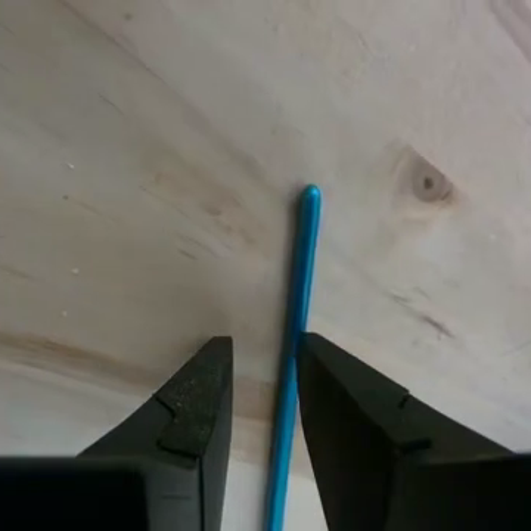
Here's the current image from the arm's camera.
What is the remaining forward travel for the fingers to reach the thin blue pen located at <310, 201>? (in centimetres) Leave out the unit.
0.5
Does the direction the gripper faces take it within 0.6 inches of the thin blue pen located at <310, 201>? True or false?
false
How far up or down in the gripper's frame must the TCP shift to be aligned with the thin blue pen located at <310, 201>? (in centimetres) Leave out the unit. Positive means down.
-3.4
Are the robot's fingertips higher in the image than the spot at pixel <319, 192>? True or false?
false
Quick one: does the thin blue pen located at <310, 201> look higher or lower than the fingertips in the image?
higher
